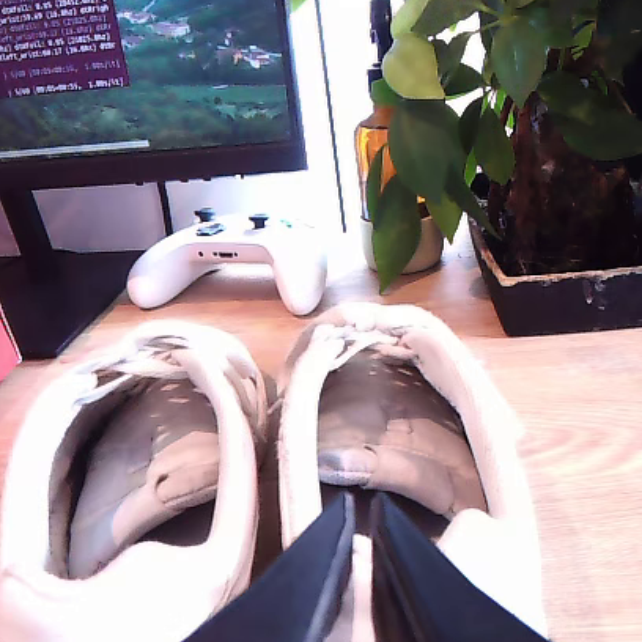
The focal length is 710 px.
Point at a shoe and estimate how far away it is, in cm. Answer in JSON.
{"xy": [117, 579], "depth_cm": 20.5}
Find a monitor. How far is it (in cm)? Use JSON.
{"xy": [5, 88], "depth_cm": 44.2}
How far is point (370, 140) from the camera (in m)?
0.489
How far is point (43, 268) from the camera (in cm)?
61.4
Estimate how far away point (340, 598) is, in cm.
10.7
